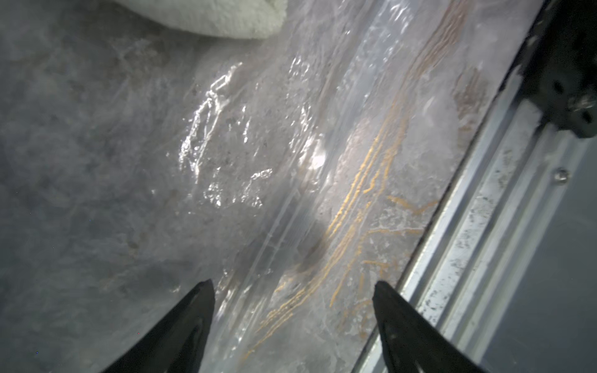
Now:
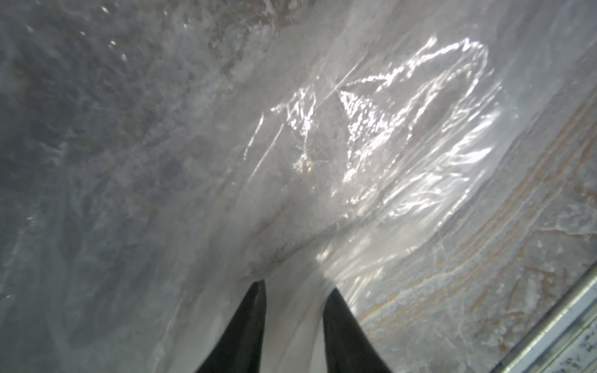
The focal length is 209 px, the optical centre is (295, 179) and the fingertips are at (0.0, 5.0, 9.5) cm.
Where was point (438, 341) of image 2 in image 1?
[309, 338]
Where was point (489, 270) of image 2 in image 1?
[338, 267]
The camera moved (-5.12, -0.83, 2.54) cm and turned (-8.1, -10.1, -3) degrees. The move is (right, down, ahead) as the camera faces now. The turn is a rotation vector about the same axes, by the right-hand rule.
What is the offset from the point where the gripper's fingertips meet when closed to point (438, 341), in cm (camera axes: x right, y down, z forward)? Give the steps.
Same point in image 1: (309, 338)
Lens distortion: small
With the camera's turn undone = (309, 338) rotated by (8.1, 10.1, 3) degrees = (337, 300)
Shift in x = 337 − 438 = -101 px
Pixels from centre = 337 − 295 = 42 px
Depth = (focal length × move right − pixels from centre × move ahead) / shift = (209 × (-5.12) − 42 × 2.54) / (-101) = (-1070.08 − 106.68) / (-101) = -1176.76 / (-101) = 11.7 cm
Right of the camera ≈ 8.0 cm
Down from the camera ≈ 8.6 cm
From the fingertips = (right, down, depth) − fingertips = (8.0, 8.6, 11.7) − (0.0, 5.0, 9.5) = (8.0, 3.6, 2.2) cm
Between the fingers? no
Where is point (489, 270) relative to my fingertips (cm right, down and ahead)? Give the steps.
Same point in image 1: (338, 267)
Lens distortion: small
With the camera's turn undone = (338, 267) rotated by (8.1, 10.1, 3) degrees = (371, 240)
Shift in x = 371 − 489 = -118 px
Pixels from centre = 371 − 295 = 76 px
Depth = (focal length × move right − pixels from centre × move ahead) / shift = (209 × (-5.12) − 76 × 2.54) / (-118) = (-1070.08 − 193.04) / (-118) = -1263.12 / (-118) = 10.7 cm
Right of the camera ≈ 10.0 cm
Down from the camera ≈ 4.4 cm
From the fingertips = (right, down, depth) − fingertips = (10.0, 4.4, 10.7) − (0.0, 5.0, 9.5) = (10.0, -0.6, 1.2) cm
Between the fingers? no
